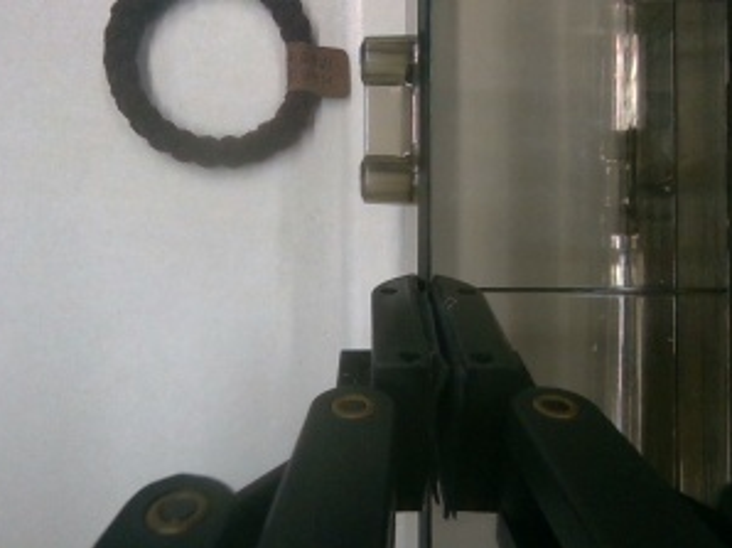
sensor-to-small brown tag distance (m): 0.15
